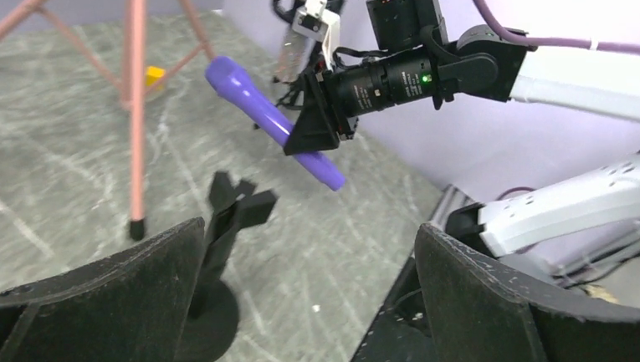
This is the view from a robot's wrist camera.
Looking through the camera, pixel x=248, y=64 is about 79 centimeters away.
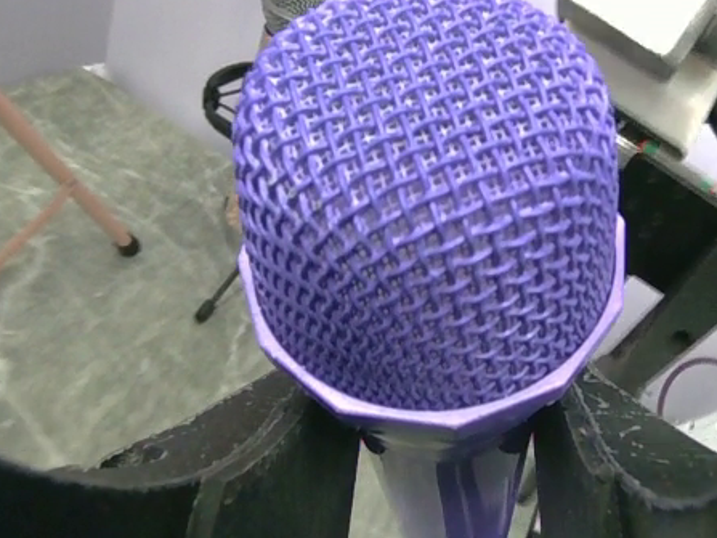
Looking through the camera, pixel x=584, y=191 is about 7 centimeters away.
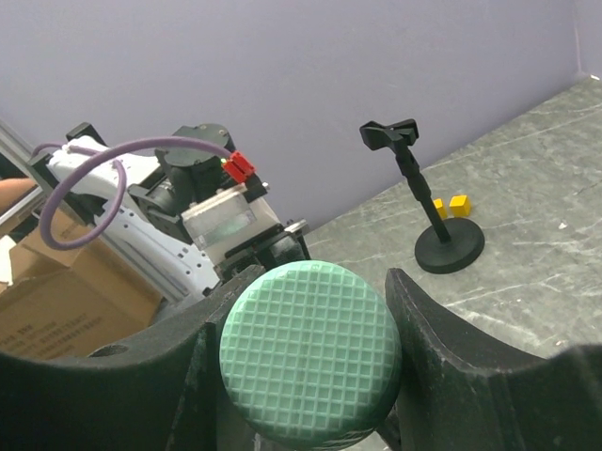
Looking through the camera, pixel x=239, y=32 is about 72 centimeters away.
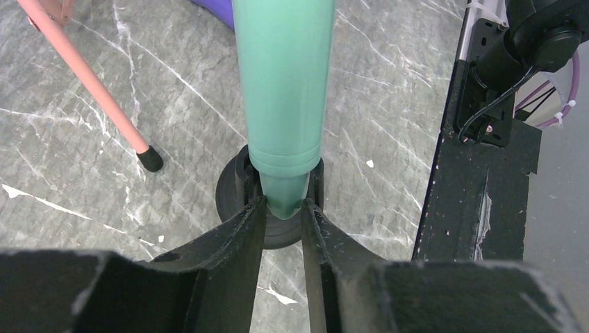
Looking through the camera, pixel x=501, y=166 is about 36 centimeters away.
